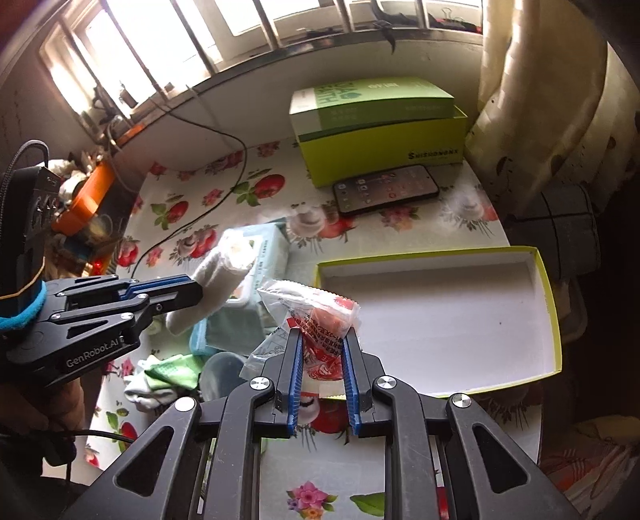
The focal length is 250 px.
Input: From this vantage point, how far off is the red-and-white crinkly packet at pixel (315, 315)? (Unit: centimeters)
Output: 11.5
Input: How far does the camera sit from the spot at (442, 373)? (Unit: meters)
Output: 0.222
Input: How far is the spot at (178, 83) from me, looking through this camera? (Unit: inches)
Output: 14.3
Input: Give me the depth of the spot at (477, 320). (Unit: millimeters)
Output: 234
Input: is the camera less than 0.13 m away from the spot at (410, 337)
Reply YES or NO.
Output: NO
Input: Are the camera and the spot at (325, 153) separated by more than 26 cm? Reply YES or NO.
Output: YES
